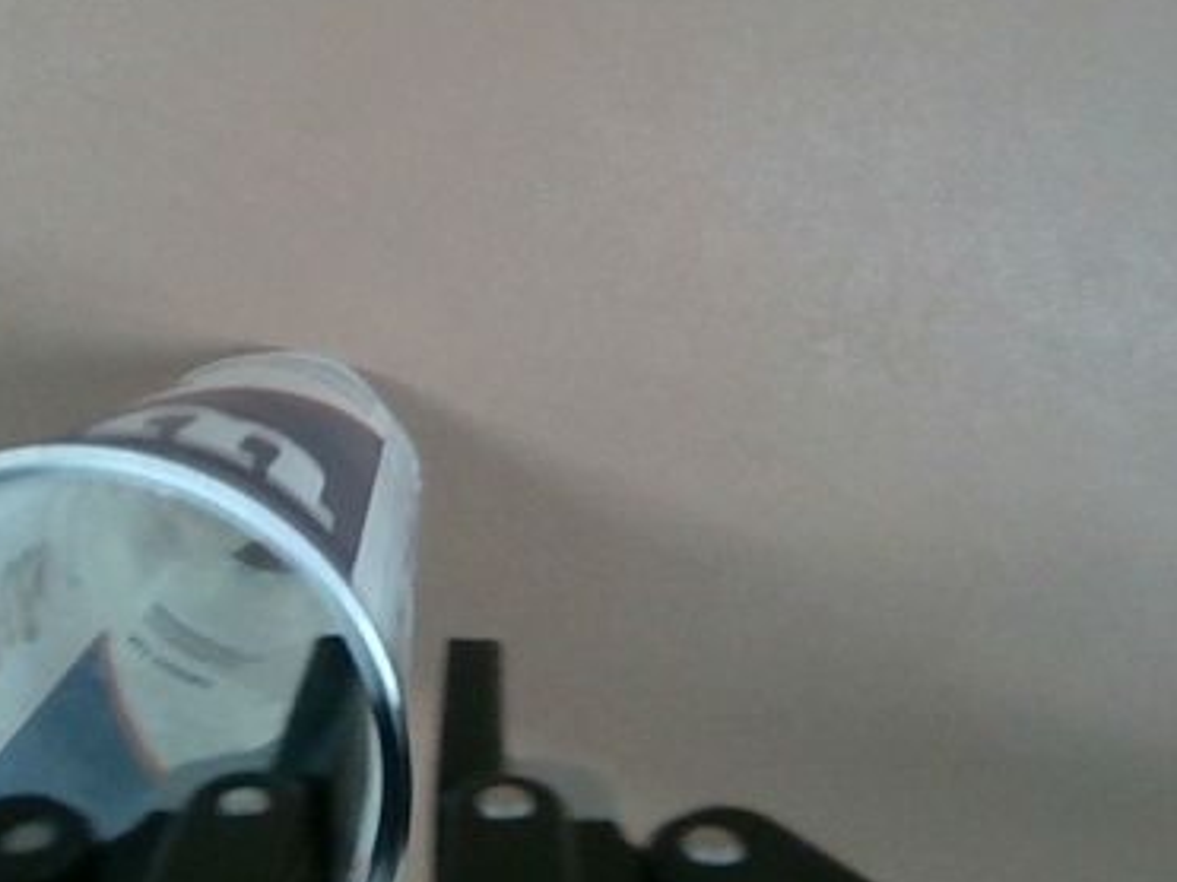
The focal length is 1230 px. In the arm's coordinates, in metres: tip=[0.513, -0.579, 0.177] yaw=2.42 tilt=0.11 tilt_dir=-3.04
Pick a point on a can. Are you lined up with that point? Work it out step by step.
Can: at (268, 474)
Where the gripper would land: (405, 760)
Gap right in the image ≈ -0.019 m
Gap up in the image ≈ 0.037 m
Image right, in the arm's axes = (cos(yaw), sin(yaw)) = (cos(2.42), sin(2.42)) = (-0.751, 0.661)
Image up, in the arm's axes = (-sin(yaw), cos(yaw)) = (-0.661, -0.751)
Move = gap right × image right + gap up × image up = -0.019 × (-0.751, 0.661) + 0.037 × (-0.661, -0.751) = (-0.010, -0.040) m
Goal = tip + move = (0.513, -0.579) + (-0.010, -0.040) = (0.503, -0.619) m
Length of the move = √((-0.010)² + (-0.040)²) = 0.041 m
Lined up (within 0.02 m)? 0.041 ≥ 0.02, so no
